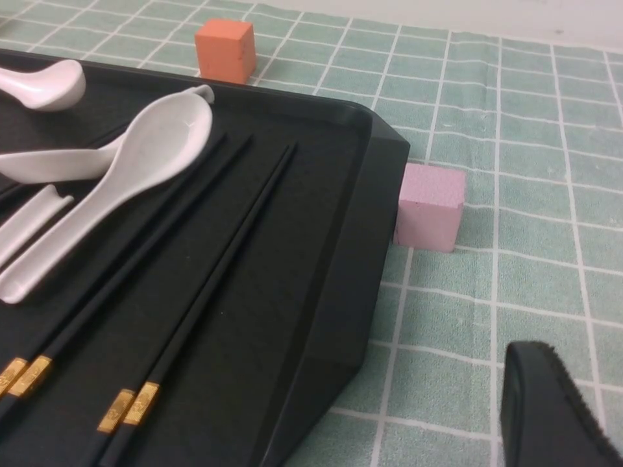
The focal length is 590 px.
Q: The spot at column 318, row 432 is how far from the camera?
A: ~25.4 cm
Q: Locate the tray and estimate the distance from the camera (centimeters).
A: column 346, row 259, 29.5 cm
